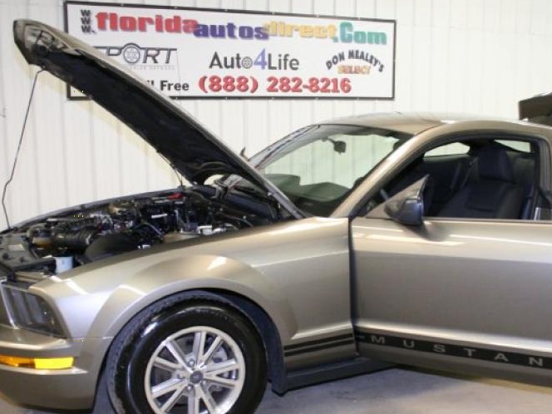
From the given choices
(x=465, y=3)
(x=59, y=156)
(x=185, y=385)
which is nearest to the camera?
(x=185, y=385)

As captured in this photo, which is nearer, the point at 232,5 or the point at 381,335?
the point at 381,335

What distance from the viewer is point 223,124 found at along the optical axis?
29.5 feet

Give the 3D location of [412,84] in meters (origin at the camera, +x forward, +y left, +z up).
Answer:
(10.11, -1.83, 1.64)

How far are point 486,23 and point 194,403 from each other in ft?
28.4

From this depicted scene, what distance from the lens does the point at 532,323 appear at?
3.29m

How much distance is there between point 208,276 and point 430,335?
1.05 meters

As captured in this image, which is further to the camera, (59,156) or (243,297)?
(59,156)

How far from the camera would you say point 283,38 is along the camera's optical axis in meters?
9.07

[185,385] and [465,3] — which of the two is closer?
[185,385]

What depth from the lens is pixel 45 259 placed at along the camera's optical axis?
3.49 meters

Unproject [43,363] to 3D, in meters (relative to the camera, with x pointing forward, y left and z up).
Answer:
(3.16, 0.95, -0.64)

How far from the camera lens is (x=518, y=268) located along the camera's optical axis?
330 cm

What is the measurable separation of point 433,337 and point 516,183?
148 centimetres

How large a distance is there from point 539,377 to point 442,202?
1639 mm

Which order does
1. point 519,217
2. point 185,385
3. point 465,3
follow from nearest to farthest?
point 185,385
point 519,217
point 465,3

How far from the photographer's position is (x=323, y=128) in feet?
15.2

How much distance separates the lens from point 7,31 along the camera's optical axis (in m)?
7.87

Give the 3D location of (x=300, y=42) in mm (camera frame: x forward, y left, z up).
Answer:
(9172, -300, 1964)

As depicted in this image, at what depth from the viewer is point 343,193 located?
3759 millimetres

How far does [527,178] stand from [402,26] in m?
5.89

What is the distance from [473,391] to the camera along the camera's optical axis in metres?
4.00

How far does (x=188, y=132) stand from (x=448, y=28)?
7443 millimetres
